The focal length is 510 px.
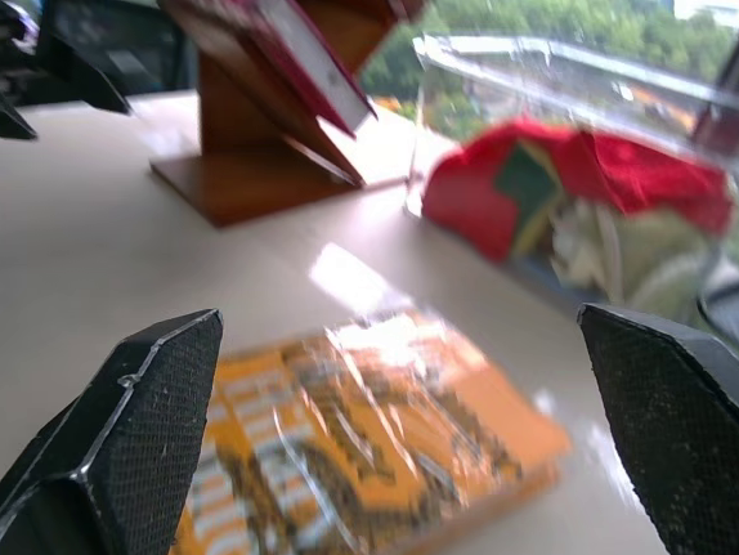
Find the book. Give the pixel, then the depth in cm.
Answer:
[291,35], 33.8 cm

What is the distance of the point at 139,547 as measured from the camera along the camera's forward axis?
0.212ft

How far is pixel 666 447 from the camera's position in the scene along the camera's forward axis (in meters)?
0.07

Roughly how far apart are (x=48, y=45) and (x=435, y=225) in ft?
1.17

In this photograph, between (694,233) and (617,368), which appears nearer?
(617,368)

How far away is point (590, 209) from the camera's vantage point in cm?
37.5

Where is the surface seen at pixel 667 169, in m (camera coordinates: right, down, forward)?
(0.216, -0.079, 0.372)

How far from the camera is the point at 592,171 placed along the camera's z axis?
0.36m

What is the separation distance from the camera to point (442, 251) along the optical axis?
478 mm

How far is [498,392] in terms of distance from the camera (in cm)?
29.7

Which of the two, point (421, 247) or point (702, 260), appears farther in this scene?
point (421, 247)

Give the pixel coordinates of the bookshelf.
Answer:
(254, 165)

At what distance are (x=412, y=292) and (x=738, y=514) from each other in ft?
1.17

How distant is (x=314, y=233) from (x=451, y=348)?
201 millimetres

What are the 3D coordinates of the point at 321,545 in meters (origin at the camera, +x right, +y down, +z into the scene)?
(-0.020, 0.110, 0.208)

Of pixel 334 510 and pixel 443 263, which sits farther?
pixel 443 263

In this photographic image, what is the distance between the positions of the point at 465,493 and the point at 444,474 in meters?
0.01

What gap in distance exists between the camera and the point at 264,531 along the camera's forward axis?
0.21 meters

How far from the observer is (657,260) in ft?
1.20
